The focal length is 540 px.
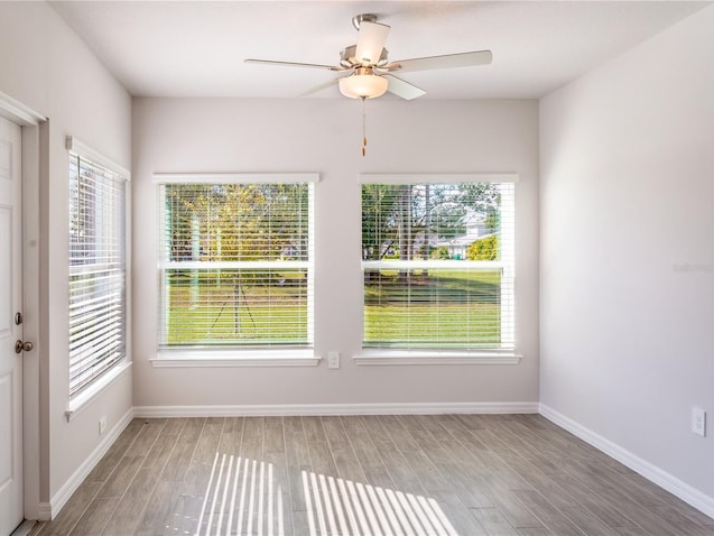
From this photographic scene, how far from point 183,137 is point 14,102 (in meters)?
2.05

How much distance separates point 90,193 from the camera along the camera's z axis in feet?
11.3

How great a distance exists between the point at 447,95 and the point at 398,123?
1.49 feet

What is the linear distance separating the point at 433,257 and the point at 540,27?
203 cm

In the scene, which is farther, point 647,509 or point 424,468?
point 424,468

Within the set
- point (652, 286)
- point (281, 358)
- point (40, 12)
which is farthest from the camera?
point (281, 358)

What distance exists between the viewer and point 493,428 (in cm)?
417

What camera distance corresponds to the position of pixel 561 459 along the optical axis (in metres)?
3.54

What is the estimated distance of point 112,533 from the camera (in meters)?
2.57

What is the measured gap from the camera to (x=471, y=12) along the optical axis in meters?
2.89

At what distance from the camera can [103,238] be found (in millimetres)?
3719

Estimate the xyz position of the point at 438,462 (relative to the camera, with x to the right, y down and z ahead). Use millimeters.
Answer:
(522, 1242, 3469)

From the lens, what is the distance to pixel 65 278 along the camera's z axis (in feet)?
9.79

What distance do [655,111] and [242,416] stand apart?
12.0ft

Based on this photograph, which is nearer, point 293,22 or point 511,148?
point 293,22

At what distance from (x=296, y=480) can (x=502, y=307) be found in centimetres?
236

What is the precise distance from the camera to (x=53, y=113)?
2.78 meters

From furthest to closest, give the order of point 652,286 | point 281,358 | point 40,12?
point 281,358, point 652,286, point 40,12

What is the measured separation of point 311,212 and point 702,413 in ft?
9.85

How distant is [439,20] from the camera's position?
298cm

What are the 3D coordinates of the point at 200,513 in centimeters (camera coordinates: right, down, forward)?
(-80, 125, 278)

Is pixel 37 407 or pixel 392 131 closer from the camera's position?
pixel 37 407

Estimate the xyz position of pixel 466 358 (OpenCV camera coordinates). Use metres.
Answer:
(0.93, 0.76, 4.59)
